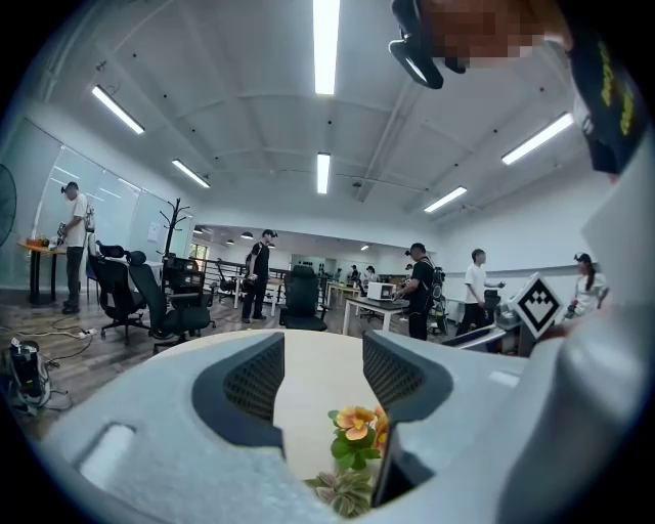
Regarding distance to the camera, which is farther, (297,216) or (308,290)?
(297,216)

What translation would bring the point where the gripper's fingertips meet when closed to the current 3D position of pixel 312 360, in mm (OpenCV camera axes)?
(-69, 359, 450)

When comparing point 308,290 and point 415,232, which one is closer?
point 308,290

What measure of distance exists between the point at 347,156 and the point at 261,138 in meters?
1.902

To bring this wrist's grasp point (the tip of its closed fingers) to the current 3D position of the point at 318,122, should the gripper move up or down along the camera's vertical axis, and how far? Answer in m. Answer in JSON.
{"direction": "up", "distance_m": 2.504}

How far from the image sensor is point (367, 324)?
3.366m

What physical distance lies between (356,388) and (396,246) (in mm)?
4584

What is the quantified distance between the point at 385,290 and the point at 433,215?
395.2 centimetres

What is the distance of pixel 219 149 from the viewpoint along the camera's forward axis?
2868 millimetres

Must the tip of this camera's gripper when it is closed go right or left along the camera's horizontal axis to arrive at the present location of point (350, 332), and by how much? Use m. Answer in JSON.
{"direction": "right", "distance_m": 0.434}

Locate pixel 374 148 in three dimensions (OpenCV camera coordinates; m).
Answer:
(0.932, -2.220, 2.654)

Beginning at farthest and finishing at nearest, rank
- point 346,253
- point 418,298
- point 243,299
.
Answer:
point 346,253 → point 243,299 → point 418,298

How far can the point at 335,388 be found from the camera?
416mm

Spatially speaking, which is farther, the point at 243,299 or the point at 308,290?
the point at 243,299

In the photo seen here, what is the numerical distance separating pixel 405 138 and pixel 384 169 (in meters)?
0.858

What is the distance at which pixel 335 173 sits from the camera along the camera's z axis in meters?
3.617

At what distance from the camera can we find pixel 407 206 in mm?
4411

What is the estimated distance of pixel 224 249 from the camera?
5.061 meters

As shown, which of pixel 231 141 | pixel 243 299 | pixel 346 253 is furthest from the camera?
pixel 346 253

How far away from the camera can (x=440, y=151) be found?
2.188m

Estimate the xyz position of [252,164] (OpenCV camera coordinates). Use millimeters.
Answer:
(-2016, -2547, 3524)

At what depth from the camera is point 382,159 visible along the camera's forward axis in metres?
2.838

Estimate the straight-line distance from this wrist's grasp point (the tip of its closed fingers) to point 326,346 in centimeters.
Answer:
70.2

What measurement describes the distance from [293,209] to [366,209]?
2.209 metres

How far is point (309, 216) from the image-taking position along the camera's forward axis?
438.4 centimetres

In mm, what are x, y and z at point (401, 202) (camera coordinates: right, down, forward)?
(2257, -1743, 4298)

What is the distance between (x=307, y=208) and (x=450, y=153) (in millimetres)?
3746
